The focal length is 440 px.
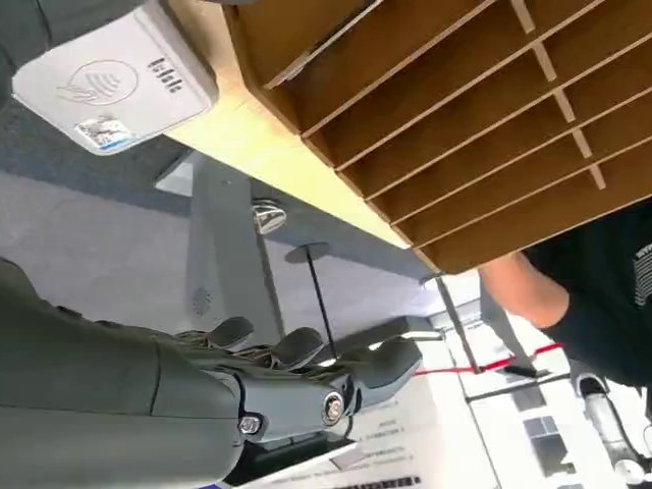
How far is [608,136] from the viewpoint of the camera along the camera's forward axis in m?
0.215

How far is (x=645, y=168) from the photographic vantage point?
8.97 inches

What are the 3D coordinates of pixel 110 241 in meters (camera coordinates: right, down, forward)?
(-0.963, -0.011, 1.890)

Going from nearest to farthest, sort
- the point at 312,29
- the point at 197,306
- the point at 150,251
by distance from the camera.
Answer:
the point at 312,29 < the point at 197,306 < the point at 150,251

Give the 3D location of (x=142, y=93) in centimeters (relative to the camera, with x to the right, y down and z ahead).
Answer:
(-9.3, -7.6, 21.5)

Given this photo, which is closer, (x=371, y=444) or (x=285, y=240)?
(x=285, y=240)

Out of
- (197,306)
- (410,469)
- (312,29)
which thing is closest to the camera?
(312,29)

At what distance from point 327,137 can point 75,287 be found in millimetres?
2422

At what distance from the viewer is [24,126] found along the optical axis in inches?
46.02

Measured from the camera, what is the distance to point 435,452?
5020mm

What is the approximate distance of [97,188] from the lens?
151.8cm

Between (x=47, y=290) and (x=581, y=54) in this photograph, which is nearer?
(x=581, y=54)

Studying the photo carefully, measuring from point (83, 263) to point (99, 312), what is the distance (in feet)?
2.550

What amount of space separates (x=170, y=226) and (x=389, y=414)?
4.225 m

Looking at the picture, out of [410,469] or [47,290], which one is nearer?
[47,290]

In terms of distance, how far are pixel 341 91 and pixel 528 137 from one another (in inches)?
3.60

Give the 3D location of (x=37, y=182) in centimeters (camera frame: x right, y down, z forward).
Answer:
(-96.7, -20.7, 139.2)

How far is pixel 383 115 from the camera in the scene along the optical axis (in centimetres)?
20.7

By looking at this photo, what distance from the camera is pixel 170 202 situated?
174.4cm

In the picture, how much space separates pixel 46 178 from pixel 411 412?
4.766 metres

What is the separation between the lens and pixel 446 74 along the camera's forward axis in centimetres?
19.2

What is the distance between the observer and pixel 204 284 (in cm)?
136.9

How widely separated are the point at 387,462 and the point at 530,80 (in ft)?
18.824
